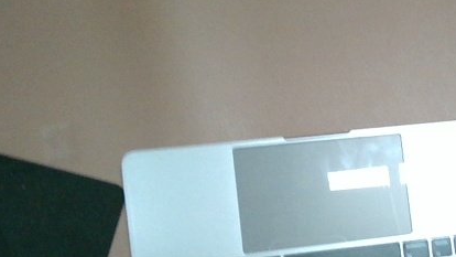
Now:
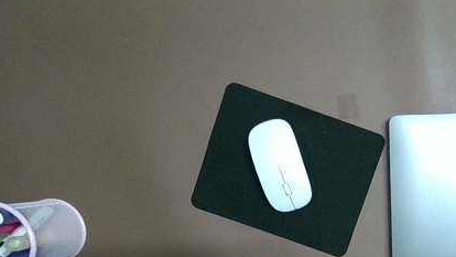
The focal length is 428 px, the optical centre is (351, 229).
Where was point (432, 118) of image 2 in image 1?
[193, 152]
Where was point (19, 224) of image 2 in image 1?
out of view
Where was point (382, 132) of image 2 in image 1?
[119, 180]
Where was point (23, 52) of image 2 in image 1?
out of view
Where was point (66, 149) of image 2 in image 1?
out of view
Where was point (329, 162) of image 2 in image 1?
[34, 233]
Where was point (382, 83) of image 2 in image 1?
[114, 105]
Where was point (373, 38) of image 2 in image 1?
[95, 40]
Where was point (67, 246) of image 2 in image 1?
out of view
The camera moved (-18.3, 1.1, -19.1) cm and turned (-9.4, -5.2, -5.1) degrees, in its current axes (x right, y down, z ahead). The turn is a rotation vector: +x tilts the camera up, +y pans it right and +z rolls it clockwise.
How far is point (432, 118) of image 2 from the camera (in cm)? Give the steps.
In image 1: (193, 152)
Lens distortion: small
Without the rotation = (193, 152) rotated by (9.4, 5.2, 5.1) degrees = (240, 67)
Shift in x = 240 − 432 = -192 px
Pixels from centre = 240 − 351 = -111 px
Depth = (focal length × move right − pixels from centre × move ahead) ÷ shift = (428 × (-18.3) − (-111) × (-19.1)) ÷ (-192) = (-7832.4 − 2120.1) ÷ (-192) = -9952.5 ÷ (-192) = 51.8 cm
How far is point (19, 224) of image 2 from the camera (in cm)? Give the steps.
In image 1: out of view, so can't triangulate
Estimated depth ≈ 46.0 cm
